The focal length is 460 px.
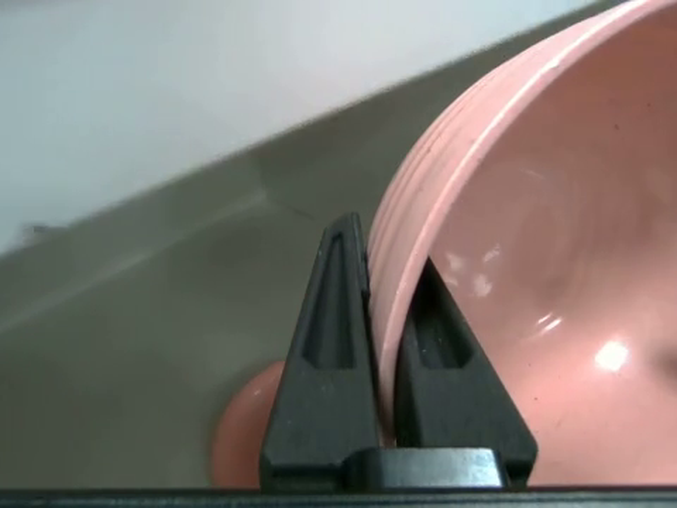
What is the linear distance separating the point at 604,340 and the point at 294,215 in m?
0.508

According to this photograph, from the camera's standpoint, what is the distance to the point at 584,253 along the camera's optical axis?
0.160 meters

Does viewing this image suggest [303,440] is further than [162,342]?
No

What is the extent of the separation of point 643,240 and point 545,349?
0.163ft

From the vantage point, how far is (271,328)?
48.2cm

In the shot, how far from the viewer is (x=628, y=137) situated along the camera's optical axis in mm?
141

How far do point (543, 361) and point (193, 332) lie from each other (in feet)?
1.309

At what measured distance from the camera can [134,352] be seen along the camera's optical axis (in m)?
0.466

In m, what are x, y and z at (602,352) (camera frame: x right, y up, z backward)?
(0.092, -0.035, -0.161)

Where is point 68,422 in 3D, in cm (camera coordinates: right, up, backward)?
(-24.1, -15.0, -40.4)

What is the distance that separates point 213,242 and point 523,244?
506 mm

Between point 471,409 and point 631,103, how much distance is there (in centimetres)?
11.1

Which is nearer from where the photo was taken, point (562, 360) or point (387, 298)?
point (387, 298)

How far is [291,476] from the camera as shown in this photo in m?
0.061

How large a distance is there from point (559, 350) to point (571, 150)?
0.069 m

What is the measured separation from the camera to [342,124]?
0.503 metres

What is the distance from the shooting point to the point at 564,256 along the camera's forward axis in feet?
0.524

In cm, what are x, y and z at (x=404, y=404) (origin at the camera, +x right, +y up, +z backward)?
(1.1, -2.5, -7.6)

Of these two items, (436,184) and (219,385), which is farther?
(219,385)

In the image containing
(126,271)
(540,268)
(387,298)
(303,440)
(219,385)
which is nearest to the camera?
(303,440)

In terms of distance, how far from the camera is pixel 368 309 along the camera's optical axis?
3.62 inches

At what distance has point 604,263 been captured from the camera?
0.160m

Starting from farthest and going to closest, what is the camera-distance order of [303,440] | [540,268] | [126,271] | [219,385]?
[126,271]
[219,385]
[540,268]
[303,440]
